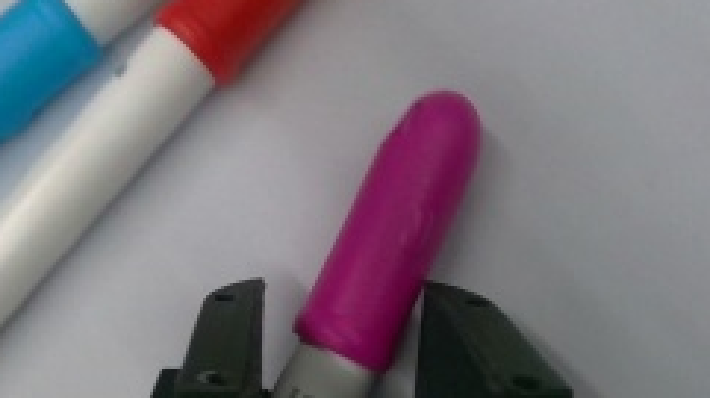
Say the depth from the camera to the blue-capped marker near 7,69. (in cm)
Looks like 11.9 centimetres.
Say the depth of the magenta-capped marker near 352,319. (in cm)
Looks like 10.5 centimetres.
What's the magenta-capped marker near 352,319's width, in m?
Looks like 0.016 metres.
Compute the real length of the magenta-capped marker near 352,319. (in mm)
Roughly 48 millimetres.
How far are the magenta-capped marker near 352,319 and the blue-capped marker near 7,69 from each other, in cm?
Roughly 7.9 centimetres.
